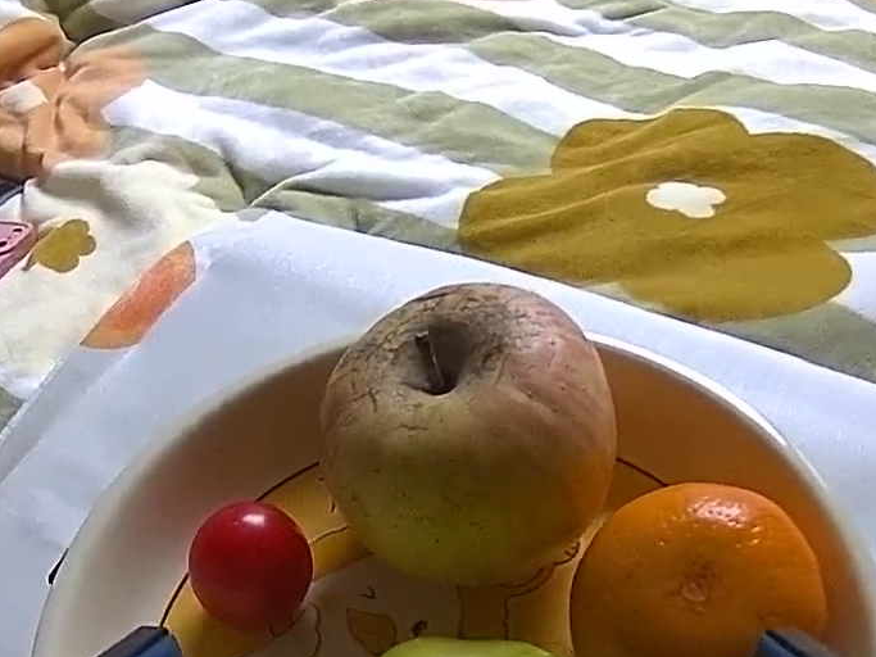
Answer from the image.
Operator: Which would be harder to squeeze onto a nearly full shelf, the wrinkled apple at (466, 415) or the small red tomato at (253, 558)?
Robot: The wrinkled apple
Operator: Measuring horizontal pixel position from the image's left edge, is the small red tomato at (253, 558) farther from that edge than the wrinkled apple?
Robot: No
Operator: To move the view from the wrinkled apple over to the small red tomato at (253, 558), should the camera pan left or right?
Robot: Left
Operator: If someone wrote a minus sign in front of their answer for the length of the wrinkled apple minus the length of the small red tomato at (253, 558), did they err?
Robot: Yes
